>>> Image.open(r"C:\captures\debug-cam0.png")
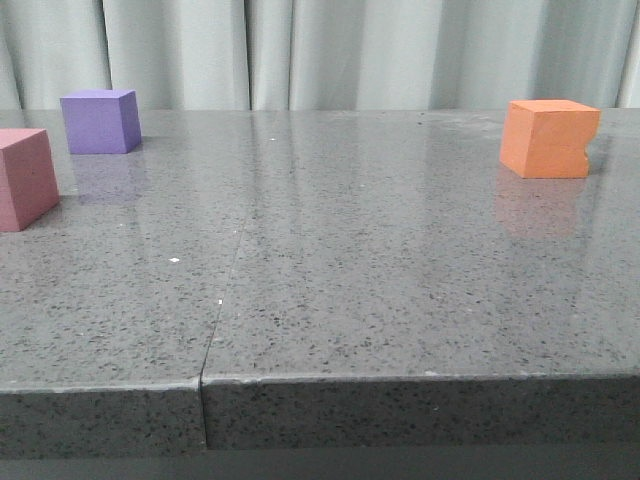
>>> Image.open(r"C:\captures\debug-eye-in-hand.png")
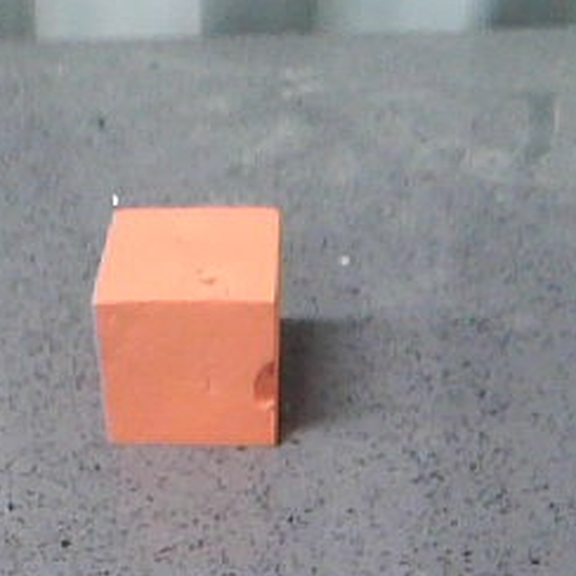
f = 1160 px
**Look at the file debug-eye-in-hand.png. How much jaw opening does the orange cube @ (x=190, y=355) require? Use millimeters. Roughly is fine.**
60 mm

